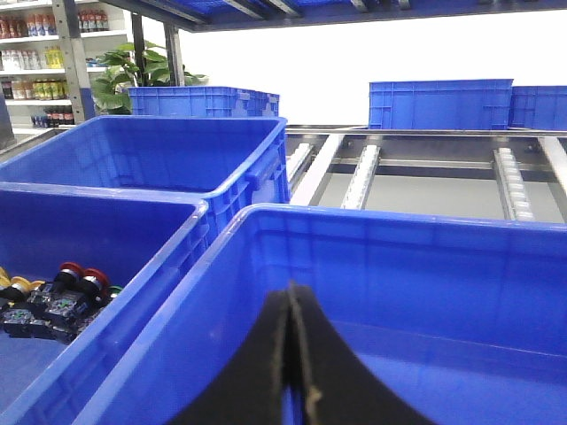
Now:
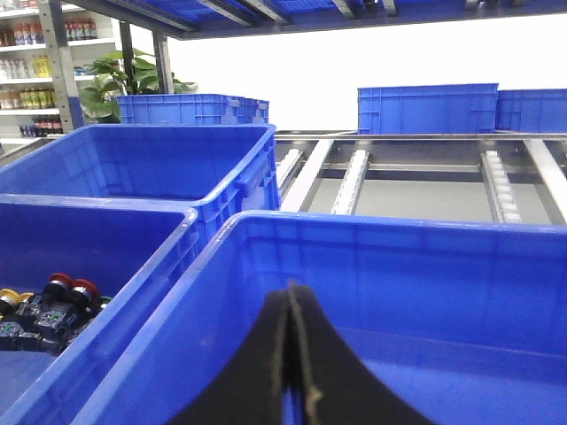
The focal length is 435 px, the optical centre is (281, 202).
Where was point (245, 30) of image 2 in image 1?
[257, 23]
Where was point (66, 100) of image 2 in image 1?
[77, 91]
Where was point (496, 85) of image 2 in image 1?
[511, 81]
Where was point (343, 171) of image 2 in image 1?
[353, 166]
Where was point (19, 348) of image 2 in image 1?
[30, 335]
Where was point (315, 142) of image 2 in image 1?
[326, 136]
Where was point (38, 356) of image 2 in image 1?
[49, 343]
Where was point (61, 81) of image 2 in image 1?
[73, 73]
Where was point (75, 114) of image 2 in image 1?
[87, 105]
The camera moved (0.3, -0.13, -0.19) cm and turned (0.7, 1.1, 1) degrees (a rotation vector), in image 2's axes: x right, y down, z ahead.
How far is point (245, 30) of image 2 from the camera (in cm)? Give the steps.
In image 1: (257, 23)
Lens distortion: small
Corrected for the turn = (257, 23) rotated by (-0.7, -1.1, -1) degrees = (246, 29)
Parallax in x = 246 − 245 = 1 px, too small to triangulate
Estimated depth ≈ 213.9 cm
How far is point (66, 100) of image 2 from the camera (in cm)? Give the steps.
In image 1: (77, 91)
Lens distortion: small
Corrected for the turn = (77, 91) rotated by (-0.7, -1.1, -1) degrees = (65, 99)
Parallax in x = 65 − 66 = -1 px, too small to triangulate
Estimated depth ≈ 157.2 cm
